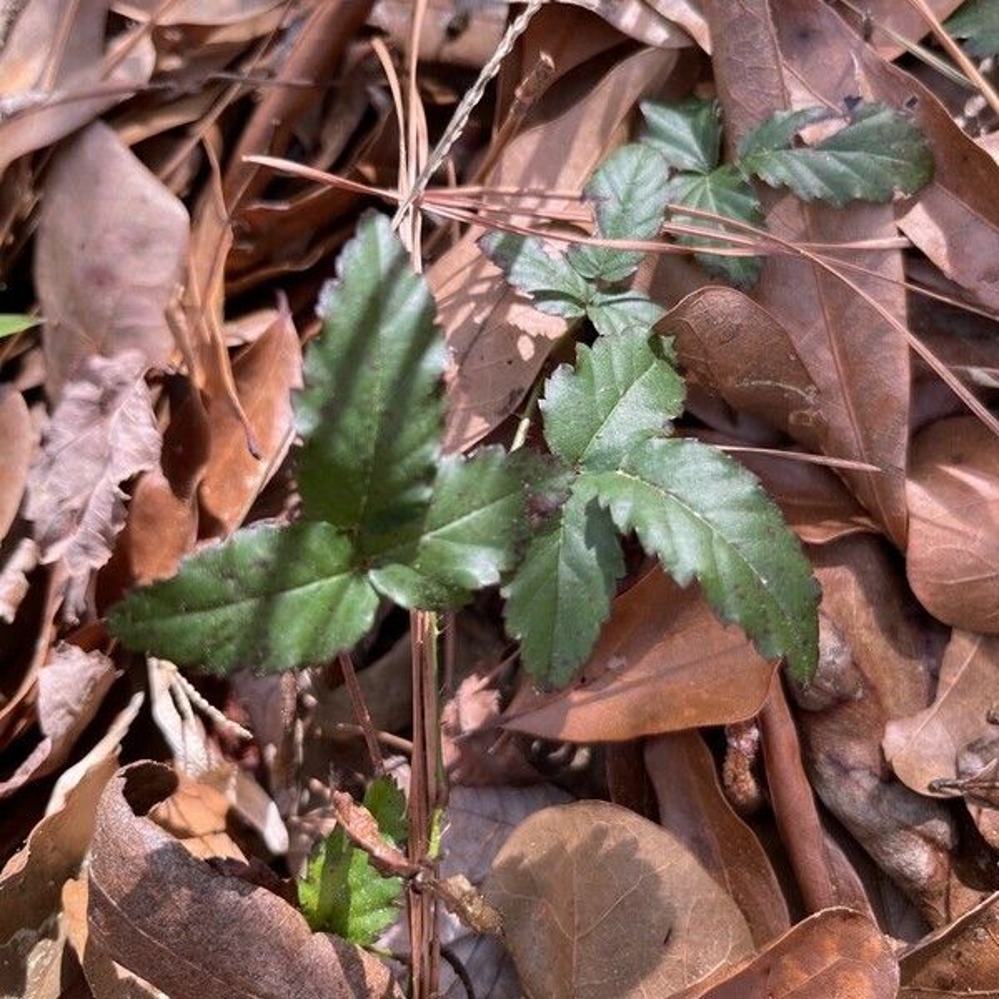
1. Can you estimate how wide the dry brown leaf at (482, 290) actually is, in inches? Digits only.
0.7
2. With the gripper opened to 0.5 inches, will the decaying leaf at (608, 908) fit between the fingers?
No
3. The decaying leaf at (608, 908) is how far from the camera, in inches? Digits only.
8.9
